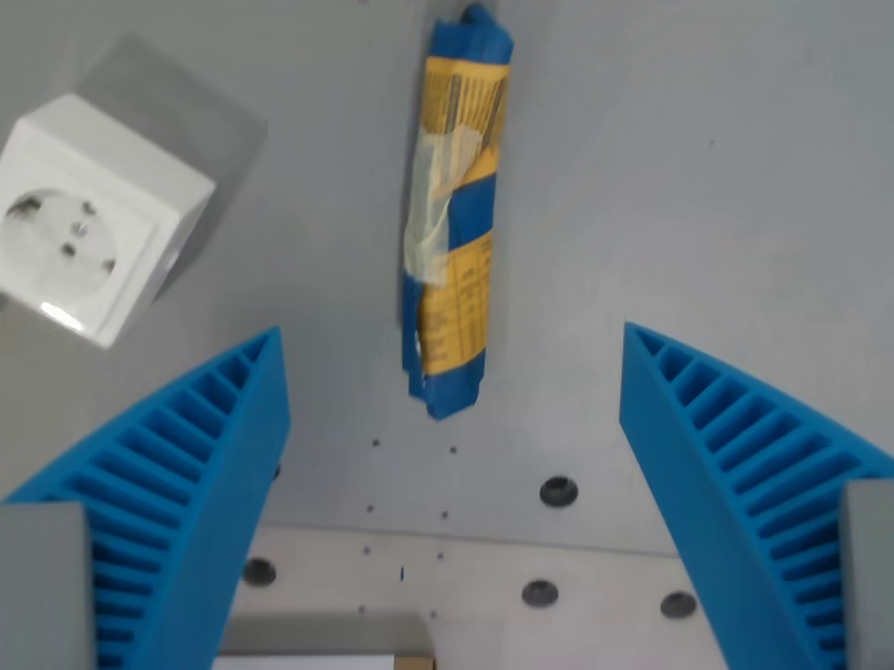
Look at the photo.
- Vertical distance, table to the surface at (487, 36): 0.04 metres.
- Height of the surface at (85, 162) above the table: 0.05 metres.
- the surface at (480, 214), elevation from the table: 0.02 metres.
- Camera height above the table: 0.34 metres.
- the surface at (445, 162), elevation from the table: 0.03 metres.
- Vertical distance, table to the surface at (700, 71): 0.00 metres.
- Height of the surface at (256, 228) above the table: 0.00 metres.
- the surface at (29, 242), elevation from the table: 0.04 metres.
